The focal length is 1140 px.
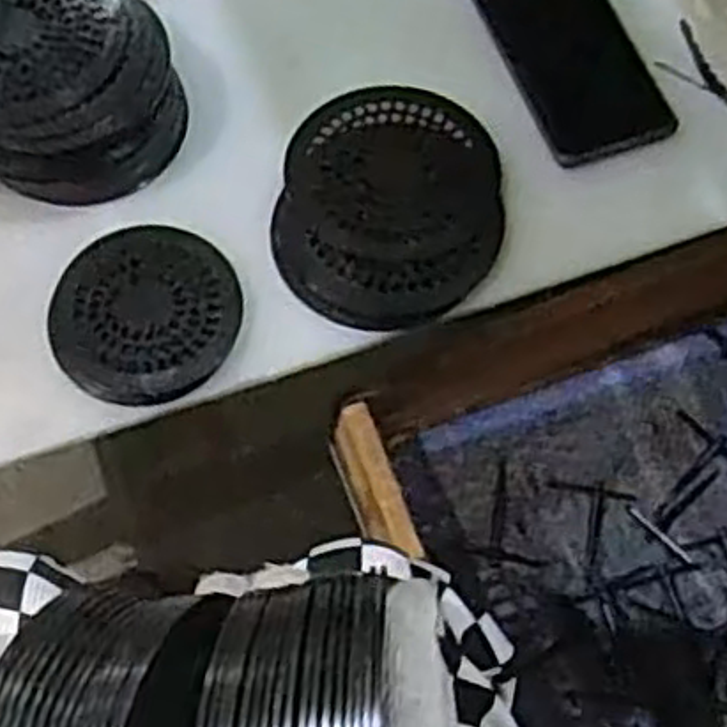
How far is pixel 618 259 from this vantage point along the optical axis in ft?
2.090

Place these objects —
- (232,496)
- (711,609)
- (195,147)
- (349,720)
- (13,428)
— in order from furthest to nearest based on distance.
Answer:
(232,496) > (711,609) > (195,147) > (13,428) > (349,720)

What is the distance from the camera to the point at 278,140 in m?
0.660

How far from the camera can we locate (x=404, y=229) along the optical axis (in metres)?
0.626

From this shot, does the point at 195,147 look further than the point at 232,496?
No

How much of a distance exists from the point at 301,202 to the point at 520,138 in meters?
0.136

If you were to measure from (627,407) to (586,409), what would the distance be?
2.7 centimetres

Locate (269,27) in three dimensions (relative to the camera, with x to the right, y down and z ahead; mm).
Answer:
(-58, -207, 704)

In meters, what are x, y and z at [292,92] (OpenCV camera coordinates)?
(-0.042, -0.161, 0.679)

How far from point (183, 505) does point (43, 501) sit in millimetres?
125

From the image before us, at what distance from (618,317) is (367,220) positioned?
0.200 m

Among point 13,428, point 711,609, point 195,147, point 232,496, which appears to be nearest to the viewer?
point 13,428

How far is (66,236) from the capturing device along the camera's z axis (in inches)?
24.41

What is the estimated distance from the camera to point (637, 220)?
25.24 inches

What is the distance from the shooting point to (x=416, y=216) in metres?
0.630

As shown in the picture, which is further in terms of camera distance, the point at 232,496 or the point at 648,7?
the point at 232,496

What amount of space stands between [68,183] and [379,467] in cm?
23.8

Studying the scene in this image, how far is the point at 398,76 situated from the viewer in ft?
2.244

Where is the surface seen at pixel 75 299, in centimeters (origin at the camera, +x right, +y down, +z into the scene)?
(-15.5, -3.4, 60.6)

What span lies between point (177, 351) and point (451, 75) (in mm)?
240

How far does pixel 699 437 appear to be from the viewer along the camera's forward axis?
76.0 centimetres

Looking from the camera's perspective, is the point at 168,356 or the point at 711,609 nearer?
the point at 168,356

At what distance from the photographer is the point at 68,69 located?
603 mm
